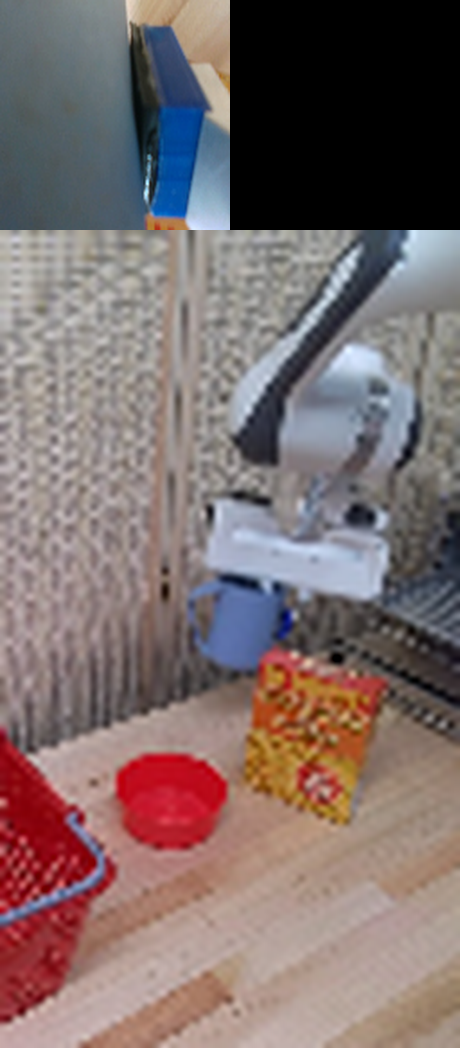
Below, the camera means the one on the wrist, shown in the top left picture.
What is the distance between the camera and the surface at (x=222, y=49)?
Answer: Roughly 9.0 inches
The surface at (x=202, y=24) — depth?
Answer: Roughly 8.5 inches
How far does the surface at (x=222, y=49) sit from the surface at (x=207, y=42)?
Answer: Roughly 0.7 inches
Please verify whether the lens is less than 15 inches from the surface at (x=184, y=29). Return a boolean.
Answer: True
camera to the surface at (x=207, y=42) distance pls
Answer: Roughly 8.9 inches
